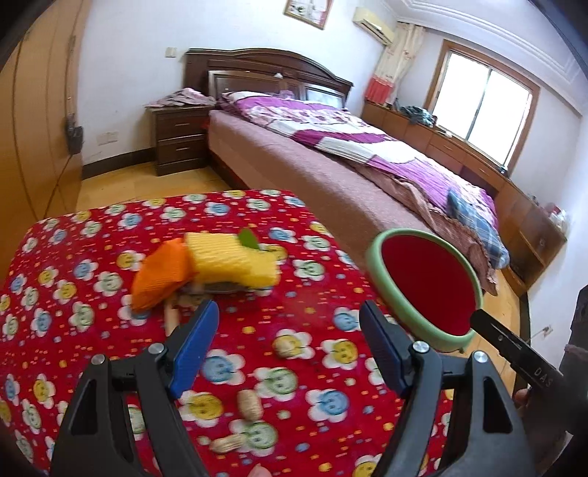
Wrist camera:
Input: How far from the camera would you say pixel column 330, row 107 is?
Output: 81.9 inches
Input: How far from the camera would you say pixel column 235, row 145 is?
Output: 48.5 inches
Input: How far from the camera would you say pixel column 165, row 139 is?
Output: 51.2 inches
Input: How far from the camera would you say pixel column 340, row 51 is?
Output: 77.5 inches
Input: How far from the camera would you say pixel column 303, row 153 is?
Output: 39.2 inches
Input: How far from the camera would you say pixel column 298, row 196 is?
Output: 37.6 inches
